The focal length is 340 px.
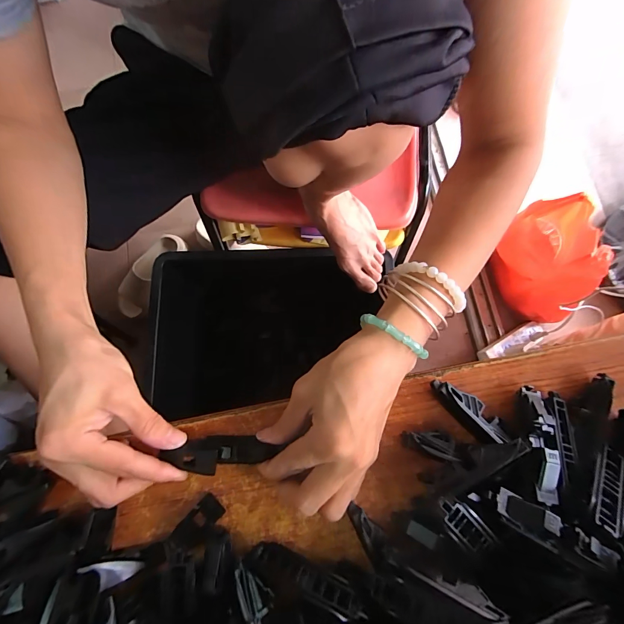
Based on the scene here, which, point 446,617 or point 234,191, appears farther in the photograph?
point 234,191

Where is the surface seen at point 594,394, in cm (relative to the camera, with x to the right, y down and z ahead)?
(21.4, 6.2, 26.1)

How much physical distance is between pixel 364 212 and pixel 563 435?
1.192ft

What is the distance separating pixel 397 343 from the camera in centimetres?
23.3

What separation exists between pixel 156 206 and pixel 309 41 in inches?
14.69

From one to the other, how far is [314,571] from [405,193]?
1.561 feet

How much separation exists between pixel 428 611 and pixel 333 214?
1.357 ft

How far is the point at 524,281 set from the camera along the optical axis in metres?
0.782

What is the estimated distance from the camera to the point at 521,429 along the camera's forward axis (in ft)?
0.817

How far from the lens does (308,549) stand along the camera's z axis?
0.812ft

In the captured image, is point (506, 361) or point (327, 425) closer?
point (327, 425)

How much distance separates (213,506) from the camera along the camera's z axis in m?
0.250

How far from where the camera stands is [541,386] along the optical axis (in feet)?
0.875

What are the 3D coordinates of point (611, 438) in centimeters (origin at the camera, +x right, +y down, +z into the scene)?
(21.8, 9.2, 25.1)

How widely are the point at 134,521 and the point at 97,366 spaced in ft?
0.396

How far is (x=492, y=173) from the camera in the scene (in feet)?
0.820

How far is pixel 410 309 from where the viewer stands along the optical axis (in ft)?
0.780

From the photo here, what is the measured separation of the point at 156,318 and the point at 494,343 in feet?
2.382

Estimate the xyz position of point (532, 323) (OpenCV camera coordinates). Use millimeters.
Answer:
(539, 27, 843)

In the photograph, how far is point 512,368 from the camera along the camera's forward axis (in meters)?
0.274

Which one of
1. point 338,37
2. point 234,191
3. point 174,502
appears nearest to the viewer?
point 338,37

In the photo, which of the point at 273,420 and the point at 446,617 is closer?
the point at 446,617

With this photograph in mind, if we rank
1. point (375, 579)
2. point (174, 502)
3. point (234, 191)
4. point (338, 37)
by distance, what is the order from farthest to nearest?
1. point (234, 191)
2. point (174, 502)
3. point (375, 579)
4. point (338, 37)
